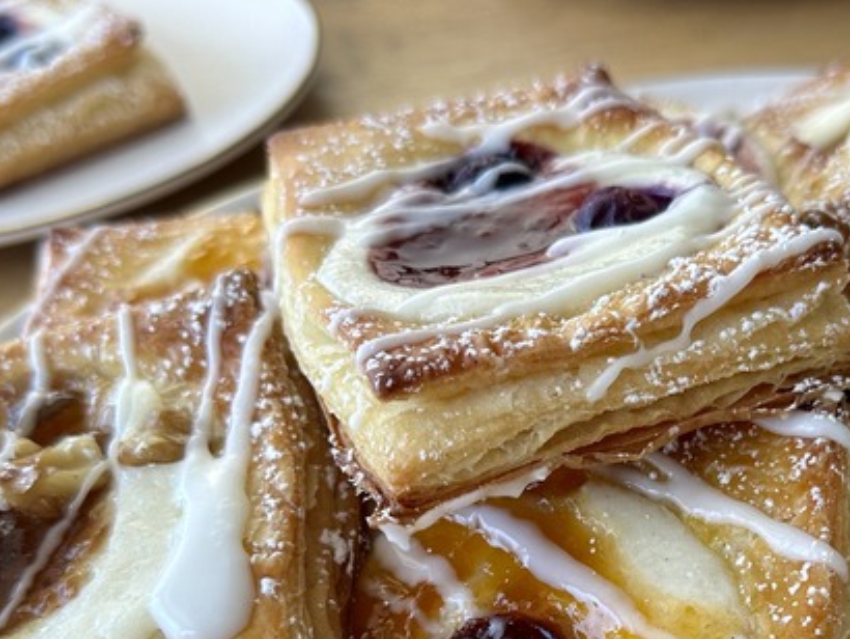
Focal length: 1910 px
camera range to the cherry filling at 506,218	29.5cm
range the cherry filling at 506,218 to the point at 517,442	4.7cm
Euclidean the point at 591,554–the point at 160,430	6.7cm
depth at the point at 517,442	26.4cm
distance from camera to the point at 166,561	26.6cm
